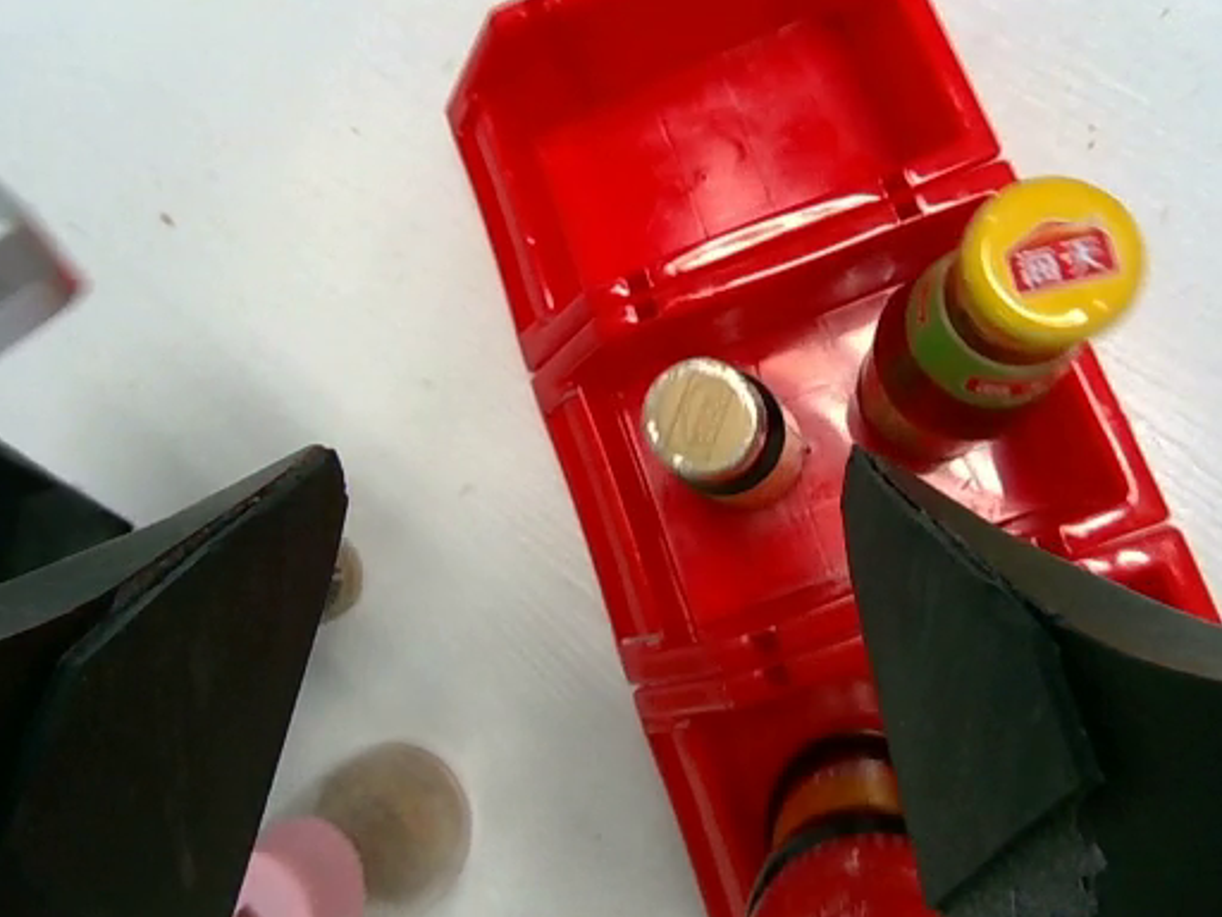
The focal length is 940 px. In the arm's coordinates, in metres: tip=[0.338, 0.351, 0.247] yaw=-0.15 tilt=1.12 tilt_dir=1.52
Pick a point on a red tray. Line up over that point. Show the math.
Red tray: pixel (721, 134)
Going straight down, the gripper lands at: (730, 540)
Error right in the image ≈ 0.000 m
Error up in the image ≈ 0.168 m
Image right, in the arm's axes = (cos(yaw), sin(yaw)) = (cos(-0.15), sin(-0.15)) = (0.989, -0.149)
Image up, in the arm's axes = (-sin(yaw), cos(yaw)) = (0.149, 0.989)
Move = error right · image right + error up · image up = 0.000 · (0.989, -0.149) + 0.168 · (0.149, 0.989) = (0.025, 0.166) m
Goal = tip + move = (0.338, 0.351) + (0.025, 0.166) = (0.363, 0.517) m
Length of the move = √(0.025² + 0.166²) = 0.168 m
Lined up before moving (within 0.02 m)? 0.168 ≥ 0.02, so no
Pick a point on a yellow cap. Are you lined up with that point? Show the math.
Yellow cap: pixel (1051, 254)
Going straight down, the gripper lands at: (730, 540)
Error right in the image ≈ 0.080 m
Error up in the image ≈ 0.044 m
Image right, in the arm's axes = (cos(yaw), sin(yaw)) = (cos(-0.15), sin(-0.15)) = (0.989, -0.149)
Image up, in the arm's axes = (-sin(yaw), cos(yaw)) = (0.149, 0.989)
Move = error right · image right + error up · image up = 0.080 · (0.989, -0.149) + 0.044 · (0.149, 0.989) = (0.086, 0.032) m
Goal = tip + move = (0.338, 0.351) + (0.086, 0.032) = (0.424, 0.383) m
Length of the move = √(0.086² + 0.032²) = 0.092 m
Lined up (within 0.02 m)? 0.092 ≥ 0.02, so no
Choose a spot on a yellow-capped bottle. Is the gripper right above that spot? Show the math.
Yellow-capped bottle: pixel (1025, 302)
Going straight down, the gripper lands at: (730, 540)
Error right in the image ≈ 0.075 m
Error up in the image ≈ 0.036 m
Image right, in the arm's axes = (cos(yaw), sin(yaw)) = (cos(-0.15), sin(-0.15)) = (0.989, -0.149)
Image up, in the arm's axes = (-sin(yaw), cos(yaw)) = (0.149, 0.989)
Move = error right · image right + error up · image up = 0.075 · (0.989, -0.149) + 0.036 · (0.149, 0.989) = (0.080, 0.024) m
Goal = tip + move = (0.338, 0.351) + (0.080, 0.024) = (0.418, 0.375) m
Length of the move = √(0.080² + 0.024²) = 0.084 m
Lined up (within 0.02 m)? 0.084 ≥ 0.02, so no
